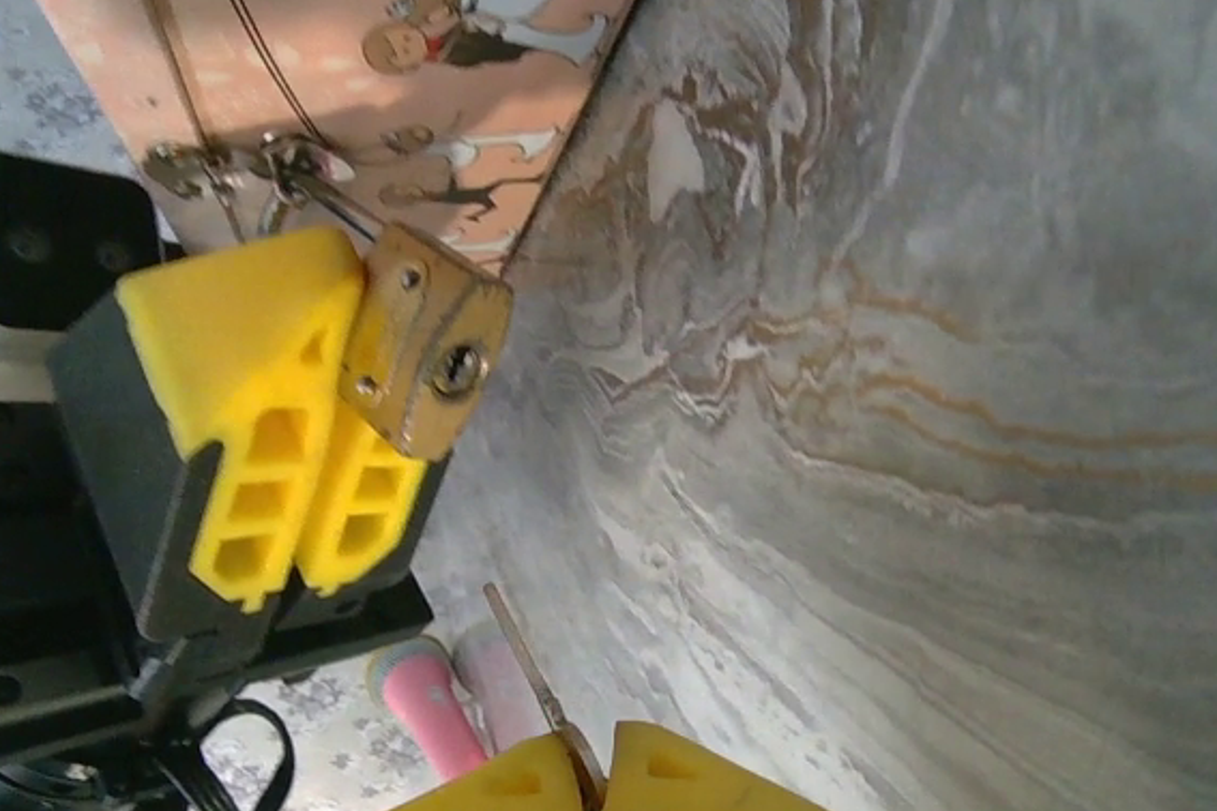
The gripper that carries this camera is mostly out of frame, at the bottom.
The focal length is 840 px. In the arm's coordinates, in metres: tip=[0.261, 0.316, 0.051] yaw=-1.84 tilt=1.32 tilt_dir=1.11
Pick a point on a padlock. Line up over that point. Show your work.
Padlock: pixel (428, 344)
Where the gripper would land: (856, 730)
Gap right in the picture ≈ -0.045 m
Gap up in the picture ≈ 0.045 m
Picture right, in the arm's axes = (cos(yaw), sin(yaw)) = (cos(-1.84), sin(-1.84)) = (-0.266, -0.964)
Picture up, in the arm's axes = (-sin(yaw), cos(yaw)) = (0.964, -0.266)
Move = gap right × picture right + gap up × picture up = -0.045 × (-0.266, -0.964) + 0.045 × (0.964, -0.266) = (0.055, 0.031) m
New position = tip + move = (0.261, 0.316) + (0.055, 0.031) = (0.316, 0.347) m
Distance to move = √(0.055² + 0.031²) = 0.063 m
Lined up to begin with (within 0.02 m)? 0.063 ≥ 0.02, so no
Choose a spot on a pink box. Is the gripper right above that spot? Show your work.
Pink box: pixel (320, 31)
Where the gripper would land: (856, 730)
Gap right in the picture ≈ -0.070 m
Gap up in the picture ≈ 0.092 m
Picture right, in the arm's axes = (cos(yaw), sin(yaw)) = (cos(-1.84), sin(-1.84)) = (-0.266, -0.964)
Picture up, in the arm's axes = (-sin(yaw), cos(yaw)) = (0.964, -0.266)
Move = gap right × picture right + gap up × picture up = -0.070 × (-0.266, -0.964) + 0.092 × (0.964, -0.266) = (0.107, 0.043) m
New position = tip + move = (0.261, 0.316) + (0.107, 0.043) = (0.368, 0.359) m
Distance to move = √(0.107² + 0.043²) = 0.115 m
Lined up (within 0.02 m)? 0.115 ≥ 0.02, so no
